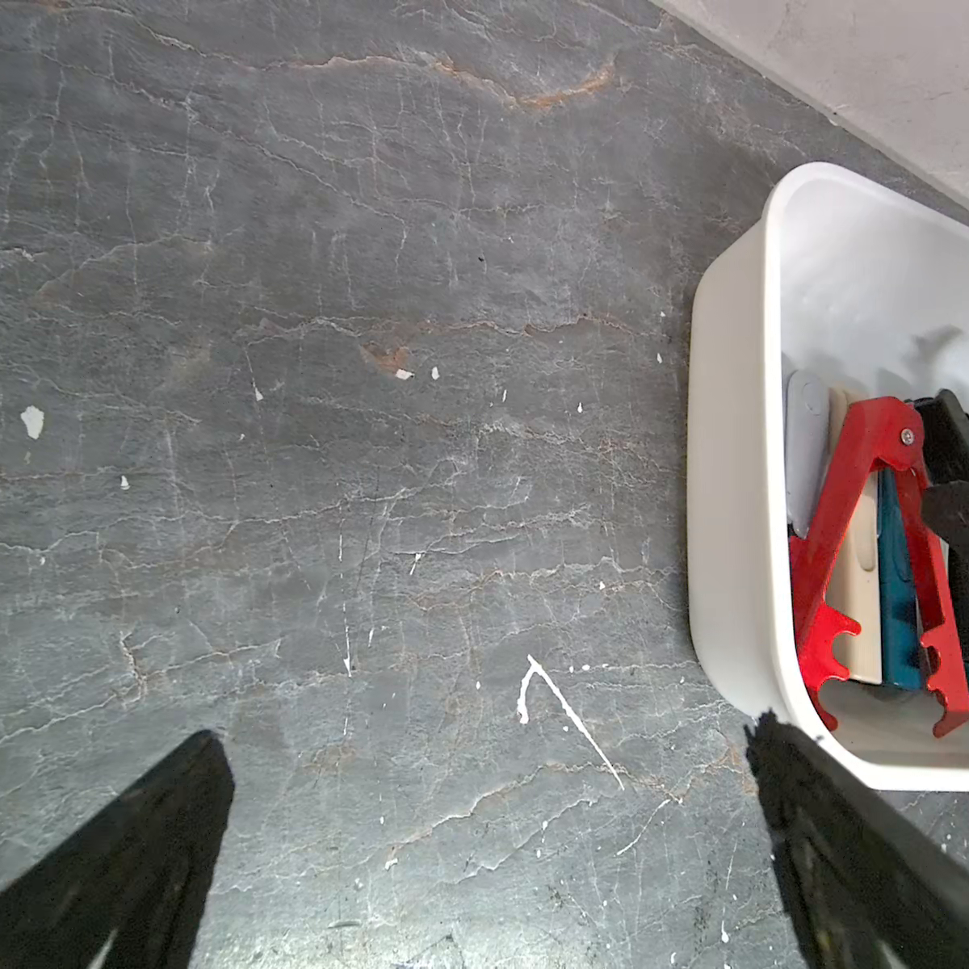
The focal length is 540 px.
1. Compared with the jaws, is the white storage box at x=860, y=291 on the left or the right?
Right.
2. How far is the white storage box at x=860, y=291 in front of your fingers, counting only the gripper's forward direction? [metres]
0.267 metres.
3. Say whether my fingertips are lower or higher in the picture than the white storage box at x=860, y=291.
Lower.
